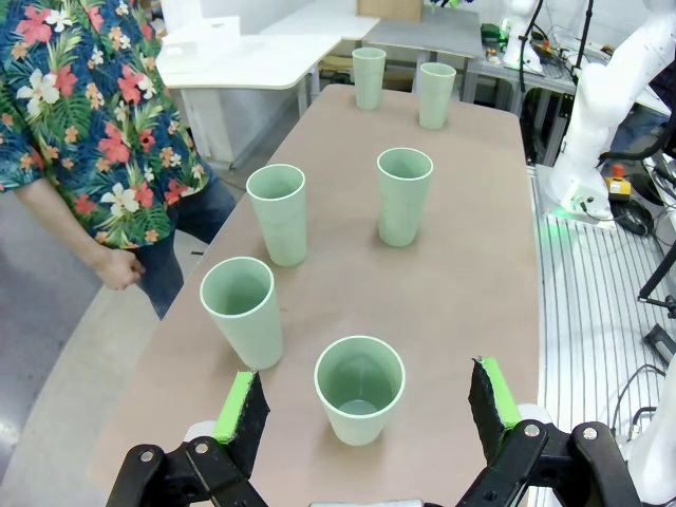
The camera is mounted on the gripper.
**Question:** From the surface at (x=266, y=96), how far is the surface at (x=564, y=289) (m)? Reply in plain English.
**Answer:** Estimated: 2.425 meters.

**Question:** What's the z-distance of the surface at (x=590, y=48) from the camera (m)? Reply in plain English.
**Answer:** Approximately 2.016 meters.

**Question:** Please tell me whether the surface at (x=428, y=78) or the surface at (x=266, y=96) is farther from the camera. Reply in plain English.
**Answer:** The surface at (x=266, y=96), I'd say.

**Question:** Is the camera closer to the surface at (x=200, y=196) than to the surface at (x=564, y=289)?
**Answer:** no

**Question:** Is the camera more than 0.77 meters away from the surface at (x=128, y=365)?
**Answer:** yes

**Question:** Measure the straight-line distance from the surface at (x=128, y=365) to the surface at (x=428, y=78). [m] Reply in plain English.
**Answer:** Around 1.635 meters, point to point.

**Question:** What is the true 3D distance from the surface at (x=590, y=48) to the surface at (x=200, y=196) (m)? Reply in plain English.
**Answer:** 2.779 meters or so.

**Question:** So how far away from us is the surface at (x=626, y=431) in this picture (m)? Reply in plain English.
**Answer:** Roughly 0.525 meters from the viewpoint.

